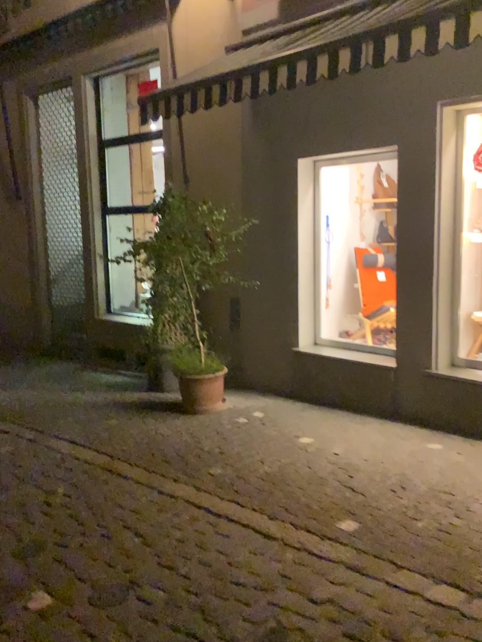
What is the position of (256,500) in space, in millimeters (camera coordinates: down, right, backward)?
(1100, 95, -4013)

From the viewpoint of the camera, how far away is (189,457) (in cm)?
483

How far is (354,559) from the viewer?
325 cm

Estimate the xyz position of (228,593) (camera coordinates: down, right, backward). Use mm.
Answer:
(1247, -56, -3011)

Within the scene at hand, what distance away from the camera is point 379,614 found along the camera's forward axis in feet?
9.15

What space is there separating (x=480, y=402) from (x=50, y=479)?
311cm

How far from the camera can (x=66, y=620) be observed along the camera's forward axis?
282cm

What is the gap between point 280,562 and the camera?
3.28 metres

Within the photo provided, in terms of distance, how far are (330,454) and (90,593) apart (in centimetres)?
214

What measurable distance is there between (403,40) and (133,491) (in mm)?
3167

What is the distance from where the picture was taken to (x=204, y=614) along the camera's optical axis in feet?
9.31

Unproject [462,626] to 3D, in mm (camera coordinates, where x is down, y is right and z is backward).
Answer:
(1240, 897, -2675)

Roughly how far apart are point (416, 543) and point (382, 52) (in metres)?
2.65

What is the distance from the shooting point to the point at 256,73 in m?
4.41

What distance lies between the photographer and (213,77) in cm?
476

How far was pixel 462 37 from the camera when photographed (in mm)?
3264
